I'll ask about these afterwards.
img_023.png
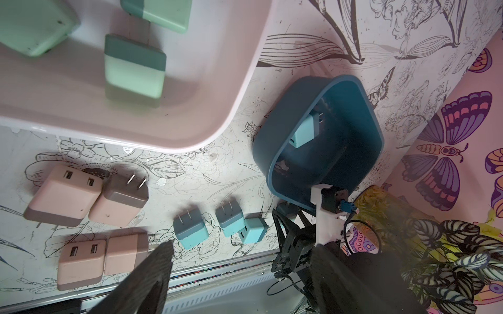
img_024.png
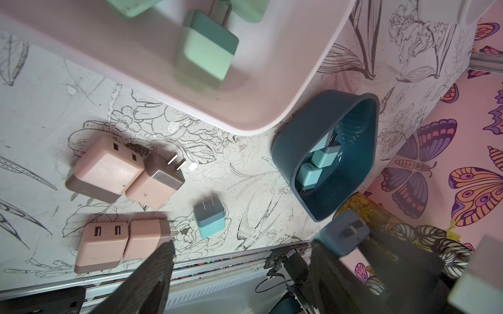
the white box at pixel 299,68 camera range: 16.5 centimeters
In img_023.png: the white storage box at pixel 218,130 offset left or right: left 2.2 centimeters
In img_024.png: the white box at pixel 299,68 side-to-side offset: right 5.2 centimeters
